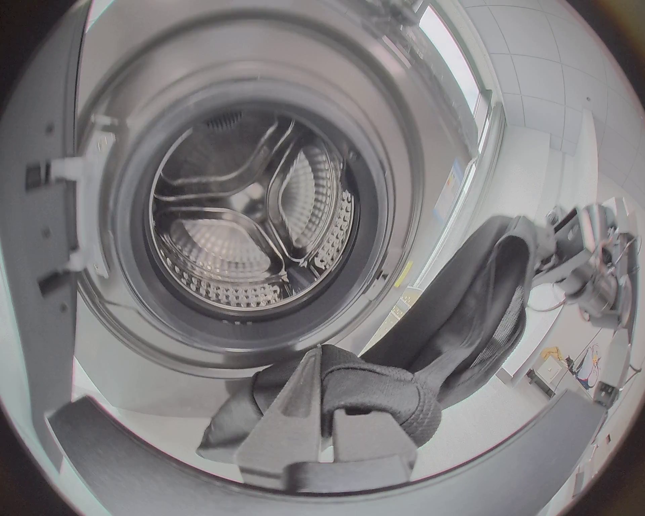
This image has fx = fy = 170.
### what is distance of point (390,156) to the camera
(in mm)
191 mm.

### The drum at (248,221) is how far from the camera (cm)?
42.3 cm.

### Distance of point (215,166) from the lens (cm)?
33.2 cm.

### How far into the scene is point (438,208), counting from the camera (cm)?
27.2 cm.

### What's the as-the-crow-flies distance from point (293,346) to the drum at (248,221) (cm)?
31.8 cm.

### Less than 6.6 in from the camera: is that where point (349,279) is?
No.

